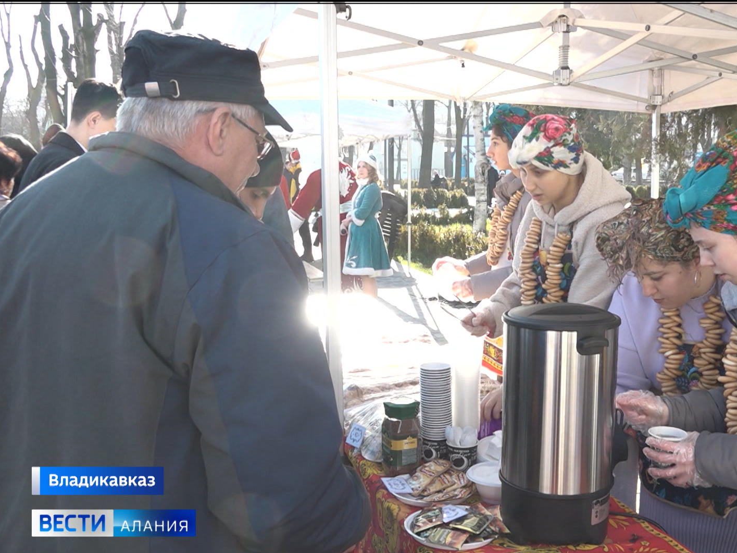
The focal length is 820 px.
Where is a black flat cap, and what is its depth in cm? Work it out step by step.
Pixel: (195, 71)
Edges: (125, 53), (293, 129)
Size in pixels = sqrt((293 - 125)**2 + (129 - 53)**2) = 184 px
Real size ~ 28.9 cm
Depth = focal length * real size / size in pixels = 820 * 28.9 / 184 = 128.8 cm
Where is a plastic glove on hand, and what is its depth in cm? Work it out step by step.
Pixel: (676, 461)
Edges: (648, 439), (709, 486)
Size in pixels = sqrt((709 - 648)**2 + (486 - 439)**2) = 77 px
Real size ~ 15.3 cm
Depth = focal length * real size / size in pixels = 820 * 15.3 / 77 = 162.9 cm
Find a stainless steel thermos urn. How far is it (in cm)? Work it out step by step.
Pixel: (558, 422)
Edges: (556, 543), (562, 303)
Size in pixels = sqrt((562 - 556)**2 + (543 - 303)**2) = 240 px
Real size ~ 43.3 cm
Depth = focal length * real size / size in pixels = 820 * 43.3 / 240 = 147.9 cm
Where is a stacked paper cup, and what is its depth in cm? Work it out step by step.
Pixel: (435, 409)
Edges: (434, 459), (436, 364)
Size in pixels = sqrt((436 - 434)**2 + (459 - 364)**2) = 95 px
Real size ~ 21.8 cm
Depth = focal length * real size / size in pixels = 820 * 21.8 / 95 = 188.2 cm
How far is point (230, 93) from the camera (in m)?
1.298
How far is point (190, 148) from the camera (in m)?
1.289
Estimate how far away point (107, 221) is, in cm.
117.2
